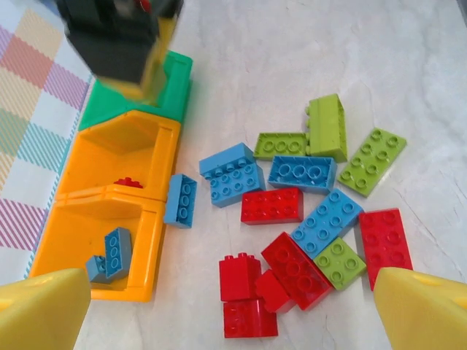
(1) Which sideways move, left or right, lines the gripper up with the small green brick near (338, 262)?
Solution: right
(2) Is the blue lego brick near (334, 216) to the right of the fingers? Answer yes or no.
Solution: yes
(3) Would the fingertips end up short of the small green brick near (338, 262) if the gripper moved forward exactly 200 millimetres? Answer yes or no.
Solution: no
